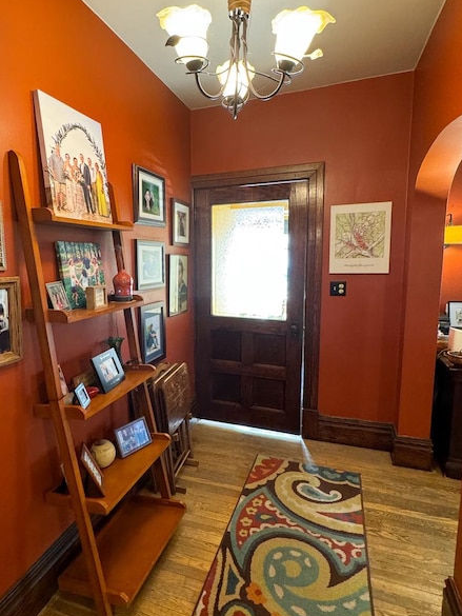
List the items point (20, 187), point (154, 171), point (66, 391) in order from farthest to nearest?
1. point (154, 171)
2. point (66, 391)
3. point (20, 187)

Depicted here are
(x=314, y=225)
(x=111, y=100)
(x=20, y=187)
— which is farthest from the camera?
(x=314, y=225)

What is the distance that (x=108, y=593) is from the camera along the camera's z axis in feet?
4.79

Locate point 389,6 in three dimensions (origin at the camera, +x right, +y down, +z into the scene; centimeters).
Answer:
(80, -155, 191)

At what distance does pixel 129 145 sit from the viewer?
2.14m

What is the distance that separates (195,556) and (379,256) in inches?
92.0

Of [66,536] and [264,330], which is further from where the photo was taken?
[264,330]

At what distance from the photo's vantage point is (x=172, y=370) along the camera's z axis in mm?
2473

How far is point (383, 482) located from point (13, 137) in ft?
9.54

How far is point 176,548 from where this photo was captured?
188 centimetres

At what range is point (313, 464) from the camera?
8.92 ft

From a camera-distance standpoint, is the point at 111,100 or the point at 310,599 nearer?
the point at 310,599

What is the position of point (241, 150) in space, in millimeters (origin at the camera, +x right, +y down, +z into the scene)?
(69, -1316, 2969)

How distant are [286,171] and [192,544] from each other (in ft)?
8.65

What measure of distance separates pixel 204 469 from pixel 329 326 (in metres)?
1.47

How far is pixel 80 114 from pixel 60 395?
133 cm

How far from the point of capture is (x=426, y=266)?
102 inches

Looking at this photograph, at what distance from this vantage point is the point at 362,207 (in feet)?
9.24

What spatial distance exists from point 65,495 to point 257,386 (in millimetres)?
1968

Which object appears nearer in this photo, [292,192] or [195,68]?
[195,68]

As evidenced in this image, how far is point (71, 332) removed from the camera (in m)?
1.66

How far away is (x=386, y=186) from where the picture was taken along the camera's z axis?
109 inches

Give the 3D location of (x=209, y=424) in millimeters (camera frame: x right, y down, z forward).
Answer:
(-216, 1080, 3306)
